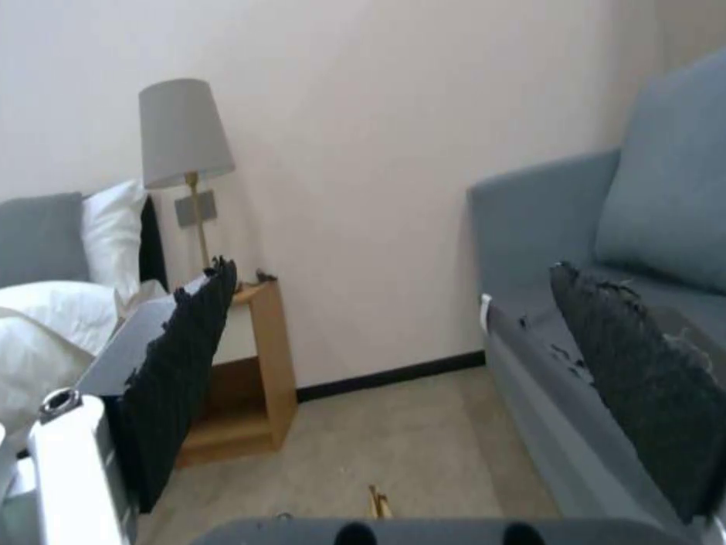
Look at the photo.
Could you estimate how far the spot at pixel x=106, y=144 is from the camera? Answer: ~162cm.
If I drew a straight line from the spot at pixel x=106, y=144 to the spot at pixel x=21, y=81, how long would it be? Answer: ~40cm.
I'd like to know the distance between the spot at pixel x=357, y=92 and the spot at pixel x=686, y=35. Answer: ~117cm.
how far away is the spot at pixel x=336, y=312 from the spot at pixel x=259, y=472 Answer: ~58cm.
